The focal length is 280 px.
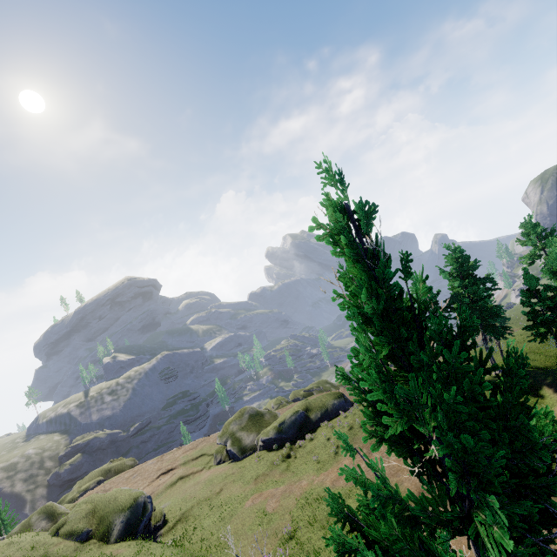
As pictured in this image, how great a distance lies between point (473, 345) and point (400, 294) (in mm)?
819

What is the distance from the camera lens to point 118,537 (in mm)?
26609

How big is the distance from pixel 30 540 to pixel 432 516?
149ft

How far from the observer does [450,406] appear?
2.23 metres

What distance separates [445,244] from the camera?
2794 cm

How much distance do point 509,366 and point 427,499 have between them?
5.46ft

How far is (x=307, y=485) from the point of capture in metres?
24.8

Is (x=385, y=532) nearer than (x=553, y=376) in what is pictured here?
Yes

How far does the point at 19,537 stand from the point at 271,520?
29111mm

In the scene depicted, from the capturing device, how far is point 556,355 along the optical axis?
27.5m

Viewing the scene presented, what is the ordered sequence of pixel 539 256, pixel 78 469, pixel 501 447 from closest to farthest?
1. pixel 501 447
2. pixel 539 256
3. pixel 78 469

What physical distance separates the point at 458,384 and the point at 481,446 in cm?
48

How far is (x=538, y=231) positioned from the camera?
30156mm

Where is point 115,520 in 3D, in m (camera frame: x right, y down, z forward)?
(-16.28, 24.18, 27.78)

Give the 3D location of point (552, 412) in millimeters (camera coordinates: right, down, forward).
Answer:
(3014, 1471, 3066)

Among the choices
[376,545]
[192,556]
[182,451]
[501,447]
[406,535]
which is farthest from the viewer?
[182,451]

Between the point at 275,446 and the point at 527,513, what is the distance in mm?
36387

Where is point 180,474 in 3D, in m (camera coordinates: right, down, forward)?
(-14.48, 29.02, 41.19)

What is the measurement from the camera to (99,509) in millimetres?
29875

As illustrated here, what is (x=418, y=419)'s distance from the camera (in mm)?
2852

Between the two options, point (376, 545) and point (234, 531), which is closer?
point (376, 545)

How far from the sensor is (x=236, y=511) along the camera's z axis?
84.6 ft

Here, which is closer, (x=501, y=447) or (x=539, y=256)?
(x=501, y=447)
